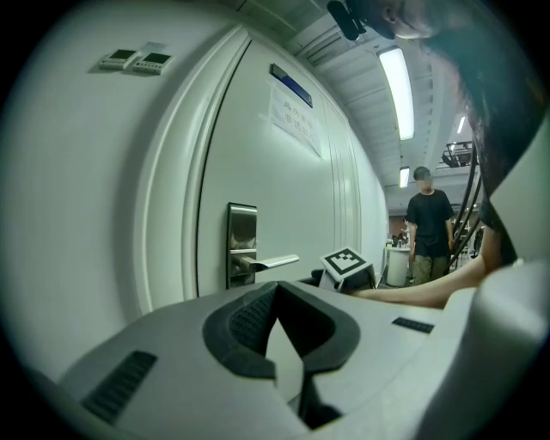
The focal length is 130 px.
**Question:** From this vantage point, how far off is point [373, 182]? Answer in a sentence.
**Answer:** Point [373, 182] has a depth from the camera of 159.5cm.

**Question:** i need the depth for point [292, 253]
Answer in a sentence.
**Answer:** The distance between the lens and point [292, 253] is 38.5cm.

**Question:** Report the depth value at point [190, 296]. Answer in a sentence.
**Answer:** From where the picture was taken, point [190, 296] is about 20.1cm away.

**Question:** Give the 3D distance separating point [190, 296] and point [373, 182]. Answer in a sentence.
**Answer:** The 3D distance between point [190, 296] and point [373, 182] comes to 221.9cm.

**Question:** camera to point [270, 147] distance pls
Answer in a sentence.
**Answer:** Measured from the camera, point [270, 147] is 34.7cm away.

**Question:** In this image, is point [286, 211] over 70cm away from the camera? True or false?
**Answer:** false

